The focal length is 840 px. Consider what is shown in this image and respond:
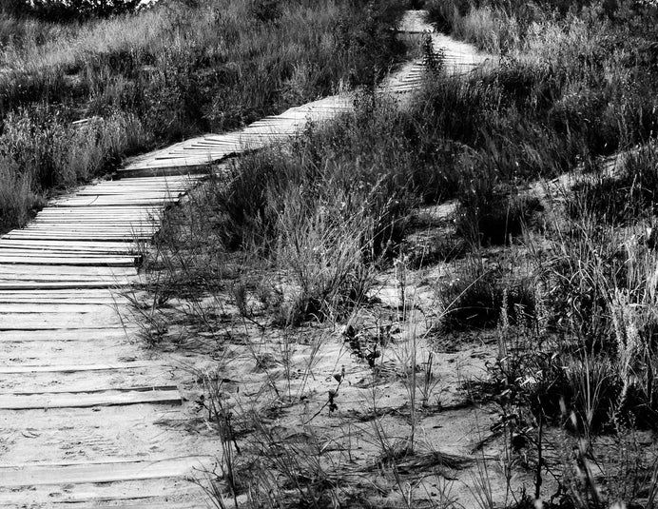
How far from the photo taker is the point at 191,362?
4.72m

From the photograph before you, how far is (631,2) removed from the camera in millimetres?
17227

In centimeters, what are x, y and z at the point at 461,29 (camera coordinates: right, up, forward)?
(275, 471, 1779)

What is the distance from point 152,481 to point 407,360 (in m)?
1.63

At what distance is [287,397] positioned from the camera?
162 inches

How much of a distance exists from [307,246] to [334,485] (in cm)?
254

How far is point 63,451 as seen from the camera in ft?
11.9

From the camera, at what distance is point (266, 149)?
8.54 metres

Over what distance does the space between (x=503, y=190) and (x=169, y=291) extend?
2720 mm

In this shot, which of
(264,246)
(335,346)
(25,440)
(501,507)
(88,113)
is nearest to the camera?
(501,507)

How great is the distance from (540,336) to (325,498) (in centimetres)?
159

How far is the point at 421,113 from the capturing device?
9621 millimetres

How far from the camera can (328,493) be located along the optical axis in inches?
124

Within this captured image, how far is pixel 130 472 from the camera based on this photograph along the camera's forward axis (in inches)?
133

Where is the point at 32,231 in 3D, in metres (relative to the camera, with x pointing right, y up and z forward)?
(-2.72, 0.20, 7.45)

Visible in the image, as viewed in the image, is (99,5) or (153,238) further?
(99,5)

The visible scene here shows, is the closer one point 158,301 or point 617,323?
point 617,323

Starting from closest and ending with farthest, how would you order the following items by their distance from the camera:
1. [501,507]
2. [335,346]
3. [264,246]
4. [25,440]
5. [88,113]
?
1. [501,507]
2. [25,440]
3. [335,346]
4. [264,246]
5. [88,113]

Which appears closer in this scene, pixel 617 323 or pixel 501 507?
pixel 501 507

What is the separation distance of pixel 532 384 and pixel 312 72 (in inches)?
439

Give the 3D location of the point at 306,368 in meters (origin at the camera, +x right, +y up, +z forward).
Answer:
(-0.13, -0.60, 4.50)

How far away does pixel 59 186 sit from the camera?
31.2ft

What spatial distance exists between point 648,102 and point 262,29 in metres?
10.4
